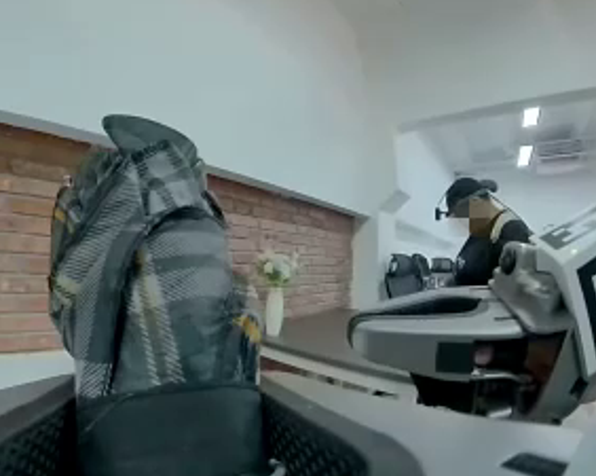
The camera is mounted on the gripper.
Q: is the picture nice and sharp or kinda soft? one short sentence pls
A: it's kinda soft and blurry, without much fine detail.
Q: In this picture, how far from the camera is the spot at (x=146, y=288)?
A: 8.8 centimeters
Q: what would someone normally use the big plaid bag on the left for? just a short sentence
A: it's normally used for carrying belongings around, like on a trip or hike.
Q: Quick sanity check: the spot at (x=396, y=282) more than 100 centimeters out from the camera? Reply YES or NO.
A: YES
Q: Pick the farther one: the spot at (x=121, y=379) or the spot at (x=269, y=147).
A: the spot at (x=269, y=147)
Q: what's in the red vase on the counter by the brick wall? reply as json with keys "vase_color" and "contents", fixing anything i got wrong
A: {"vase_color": "white", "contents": "pale flowers with some green leaves"}
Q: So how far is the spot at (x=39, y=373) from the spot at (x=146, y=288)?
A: 95.2 centimeters
